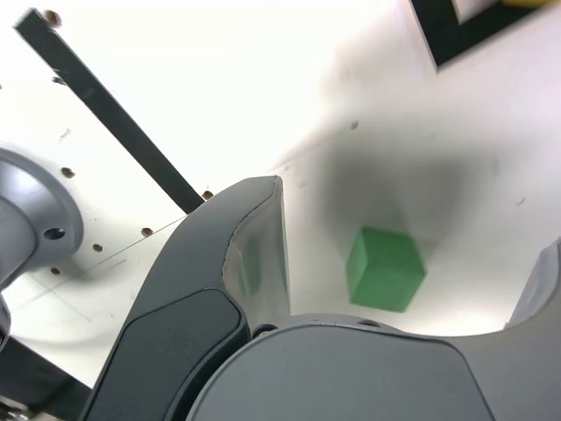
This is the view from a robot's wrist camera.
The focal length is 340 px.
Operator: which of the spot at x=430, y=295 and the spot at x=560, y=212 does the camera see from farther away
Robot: spot at x=430, y=295
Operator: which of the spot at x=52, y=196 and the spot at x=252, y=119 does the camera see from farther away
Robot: spot at x=52, y=196
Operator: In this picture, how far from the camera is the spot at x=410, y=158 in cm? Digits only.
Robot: 21.7
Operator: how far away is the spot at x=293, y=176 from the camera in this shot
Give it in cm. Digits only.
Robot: 23.2
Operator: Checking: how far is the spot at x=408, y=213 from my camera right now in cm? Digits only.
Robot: 24.0
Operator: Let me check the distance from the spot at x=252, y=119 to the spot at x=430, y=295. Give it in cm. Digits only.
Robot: 20.3
